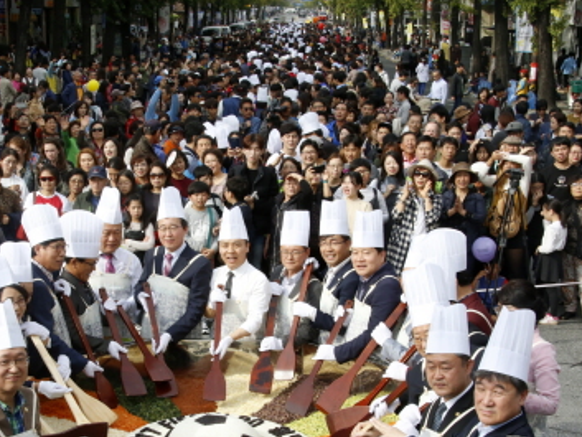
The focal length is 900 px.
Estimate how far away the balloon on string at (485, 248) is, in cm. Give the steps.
Edges: (484, 235), (484, 263)
Real size ≈ 23.8 cm
Size in pixels = 263 − 235 = 28 px
Distance = focal length × real size / size in pixels = 900 × 23.8 / 28 = 765.0 cm
